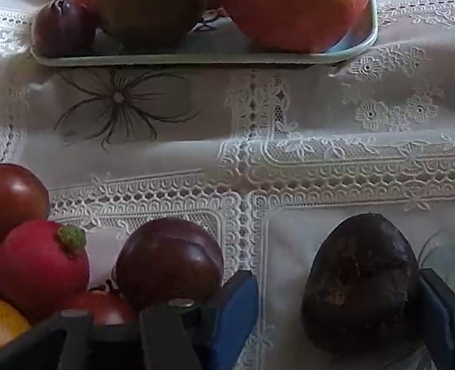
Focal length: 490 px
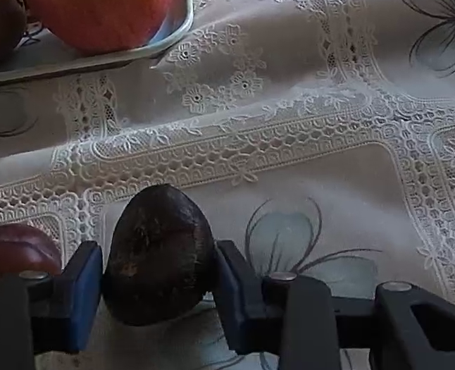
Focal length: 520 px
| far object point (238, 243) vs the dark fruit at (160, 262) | point (238, 243) |
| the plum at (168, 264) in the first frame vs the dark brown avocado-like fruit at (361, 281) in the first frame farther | the plum |
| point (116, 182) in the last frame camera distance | 21.4 cm |
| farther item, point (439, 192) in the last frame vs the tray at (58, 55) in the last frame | the tray at (58, 55) in the last frame |
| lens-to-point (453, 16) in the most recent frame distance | 24.7 cm |
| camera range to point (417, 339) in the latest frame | 7.4 cm |
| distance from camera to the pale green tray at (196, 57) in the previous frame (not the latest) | 22.7 cm |
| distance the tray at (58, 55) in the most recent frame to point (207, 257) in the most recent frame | 16.5 cm |
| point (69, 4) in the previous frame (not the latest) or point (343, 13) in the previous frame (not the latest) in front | point (343, 13) in the previous frame (not the latest) |
